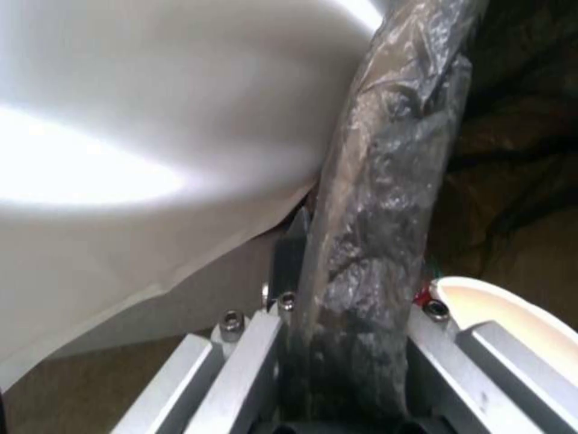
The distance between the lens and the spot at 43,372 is 38.2 centimeters.
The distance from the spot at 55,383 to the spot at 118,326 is 10.3 centimeters.
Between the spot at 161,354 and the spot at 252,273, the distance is 18.0 centimeters.
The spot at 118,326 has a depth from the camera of 37.6 centimeters.
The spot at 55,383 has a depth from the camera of 37.9 centimeters.
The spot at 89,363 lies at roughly 39.6 centimeters from the camera.
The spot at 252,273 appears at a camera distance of 35.3 centimeters.
